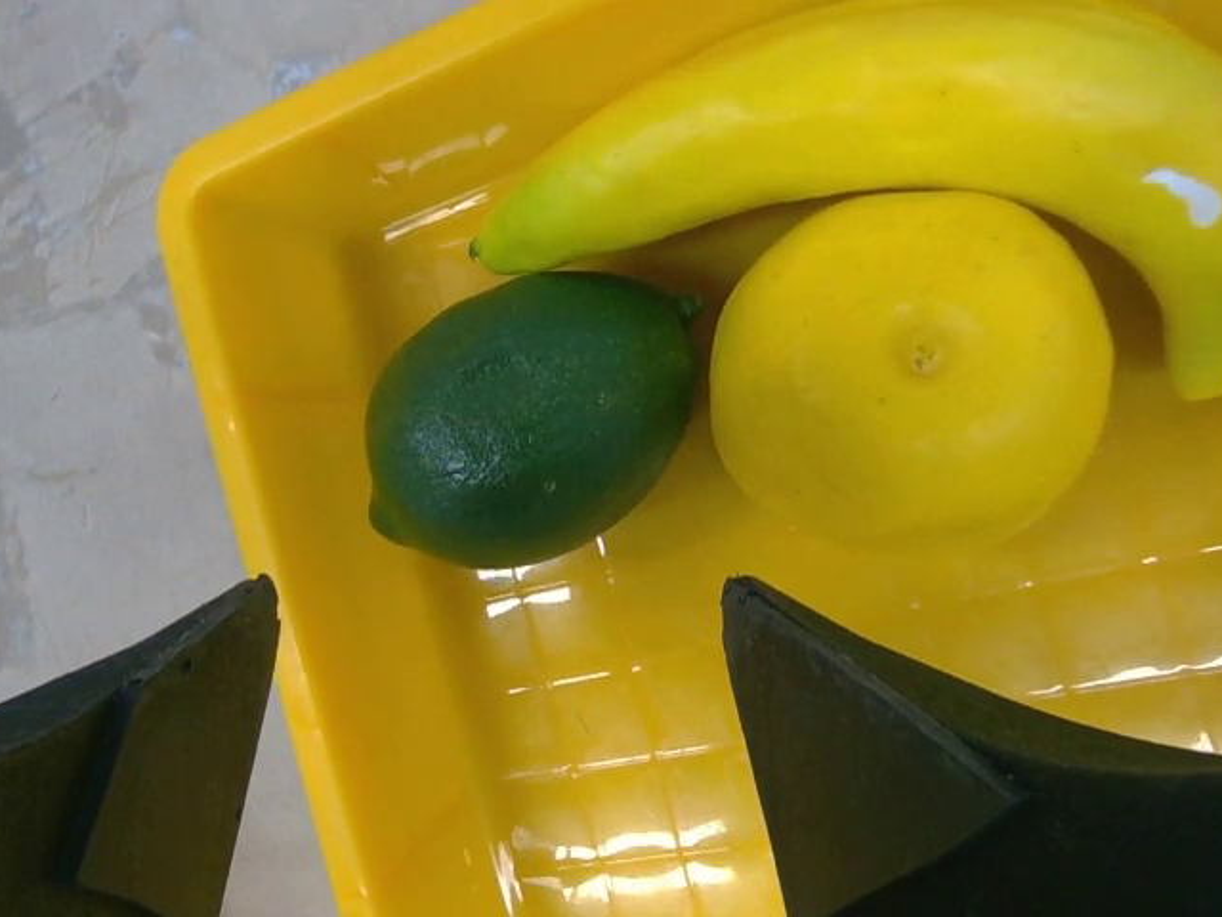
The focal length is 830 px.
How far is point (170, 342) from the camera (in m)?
0.28
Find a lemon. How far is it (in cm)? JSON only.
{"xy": [913, 342], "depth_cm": 14.2}
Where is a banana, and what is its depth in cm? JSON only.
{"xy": [1058, 106], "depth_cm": 13.7}
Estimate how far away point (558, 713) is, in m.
0.24
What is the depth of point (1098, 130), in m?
0.14
